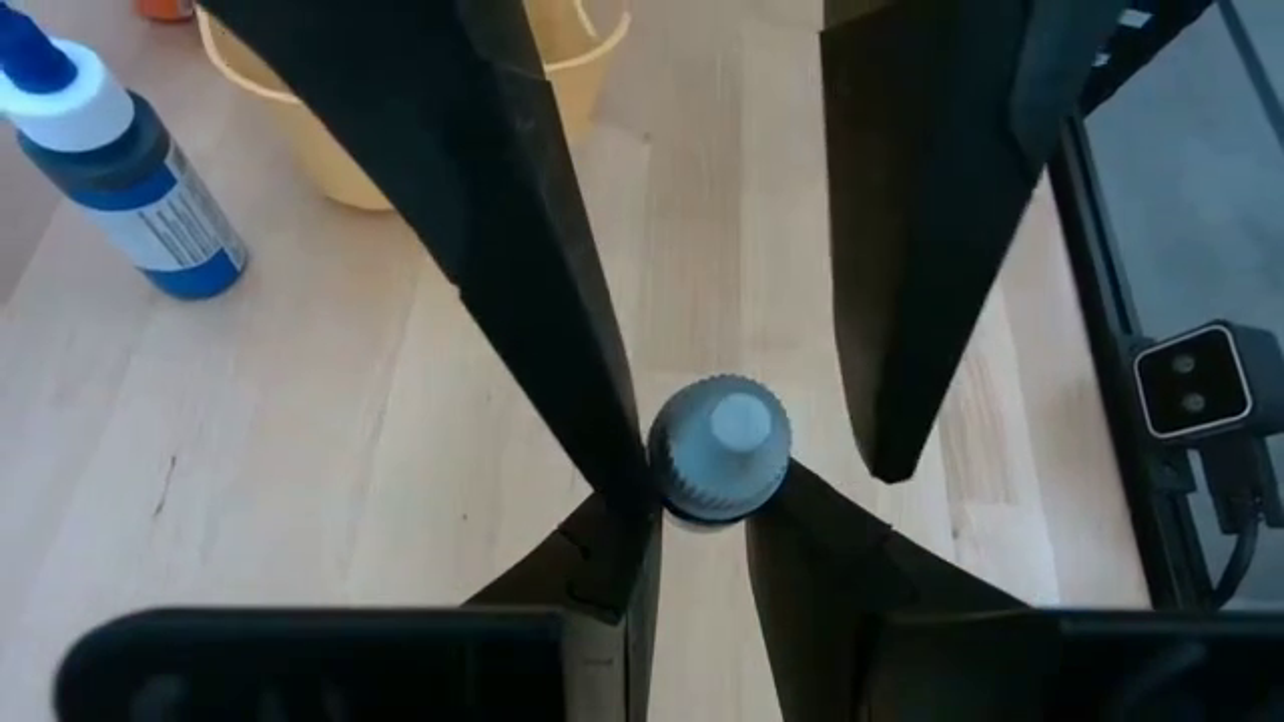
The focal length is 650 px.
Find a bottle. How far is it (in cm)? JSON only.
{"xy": [95, 139], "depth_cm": 18.1}
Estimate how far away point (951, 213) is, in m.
0.061
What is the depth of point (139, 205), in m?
0.201
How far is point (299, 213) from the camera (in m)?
0.275
